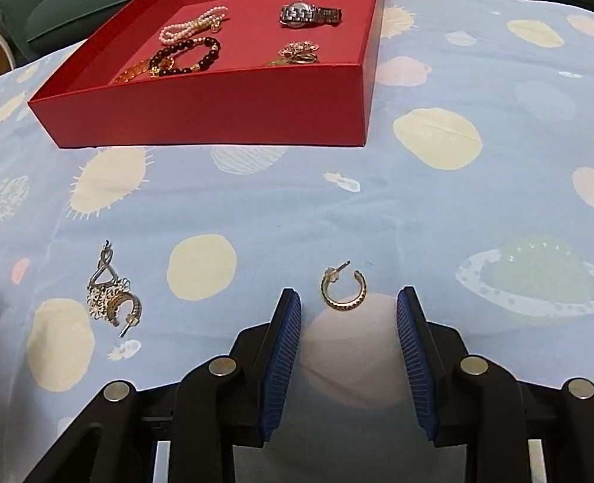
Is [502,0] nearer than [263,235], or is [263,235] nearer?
[263,235]

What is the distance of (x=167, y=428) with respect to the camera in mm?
70

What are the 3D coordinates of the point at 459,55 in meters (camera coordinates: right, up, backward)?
(0.109, 0.127, -0.208)

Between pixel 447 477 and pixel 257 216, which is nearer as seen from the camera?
pixel 447 477

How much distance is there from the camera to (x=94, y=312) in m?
0.16

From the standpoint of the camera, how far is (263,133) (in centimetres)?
18.4

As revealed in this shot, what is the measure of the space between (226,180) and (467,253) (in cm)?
12.1

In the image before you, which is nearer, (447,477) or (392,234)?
(447,477)

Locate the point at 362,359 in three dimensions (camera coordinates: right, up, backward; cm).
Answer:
(2.2, -4.3, -12.5)

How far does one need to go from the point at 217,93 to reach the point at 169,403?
14.1cm

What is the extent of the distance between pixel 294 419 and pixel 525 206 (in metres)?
0.13

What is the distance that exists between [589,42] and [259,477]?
1.223 feet

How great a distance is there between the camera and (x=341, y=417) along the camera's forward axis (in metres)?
0.12

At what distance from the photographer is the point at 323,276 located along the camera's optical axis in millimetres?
145

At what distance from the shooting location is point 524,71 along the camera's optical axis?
0.19 m

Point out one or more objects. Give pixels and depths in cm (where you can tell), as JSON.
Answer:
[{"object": "pearl strand", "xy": [195, 26]}, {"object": "silver watch", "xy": [308, 14], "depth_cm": 25.1}, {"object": "dark bead bracelet", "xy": [187, 54]}, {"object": "planet-print tablecloth", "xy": [524, 185], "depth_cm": 14.6}, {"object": "gold brooch", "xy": [297, 52], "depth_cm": 23.5}, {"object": "red tray", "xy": [228, 109], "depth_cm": 17.3}]

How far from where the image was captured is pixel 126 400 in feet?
0.23

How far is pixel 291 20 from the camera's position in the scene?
258 millimetres
